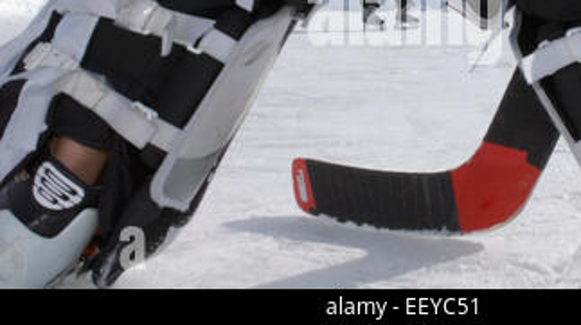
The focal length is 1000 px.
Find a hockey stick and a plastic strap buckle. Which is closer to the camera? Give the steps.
Hockey stick: at (445, 189), depth ≈ 171.0 cm
Plastic strap buckle: at (49, 58), depth ≈ 133.6 cm
Comparison: 133.6 < 171.0
Closer: plastic strap buckle
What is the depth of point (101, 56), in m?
1.348
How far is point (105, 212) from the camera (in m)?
1.335
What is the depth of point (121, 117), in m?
1.325
